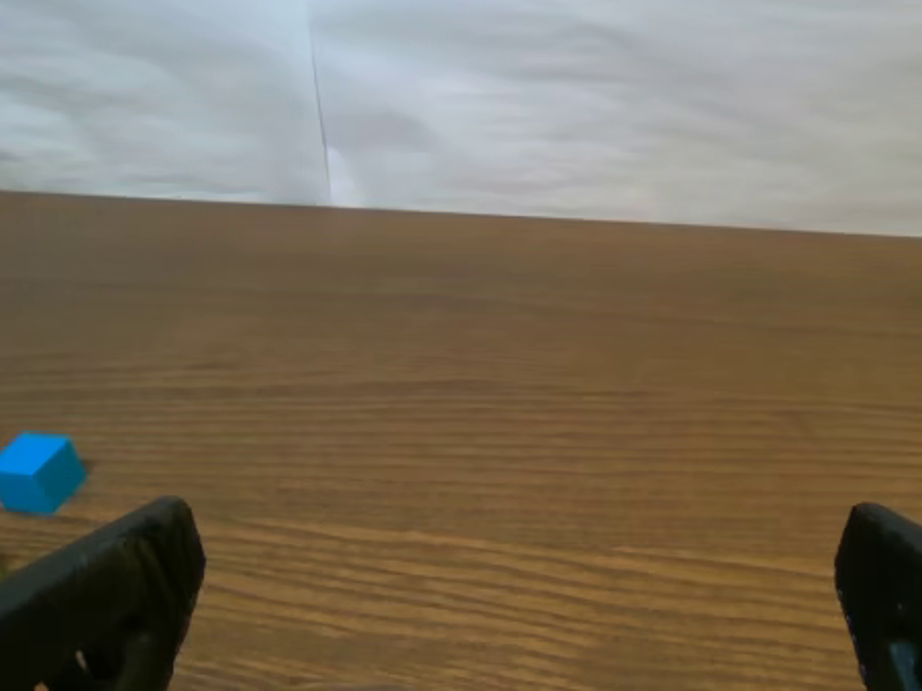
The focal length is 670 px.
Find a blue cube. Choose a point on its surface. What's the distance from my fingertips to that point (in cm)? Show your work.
Where the fingertips would meet: at (516, 536), depth ≈ 9.9 cm
Blue cube: at (33, 473), depth ≈ 30.8 cm
Ahead = object depth − fingertip depth = 30.8 − 9.9 = 20.9 cm
Right of the fingertips ≈ -22.4 cm
Down from the fingertips ≈ 3.6 cm
Straight-line distance = √(ahead² + right² + down²) = √(20.9² + (-22.4)² + 3.6²) = 30.8 cm
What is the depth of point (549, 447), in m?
0.369
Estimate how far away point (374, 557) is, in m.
0.304
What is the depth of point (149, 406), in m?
0.390
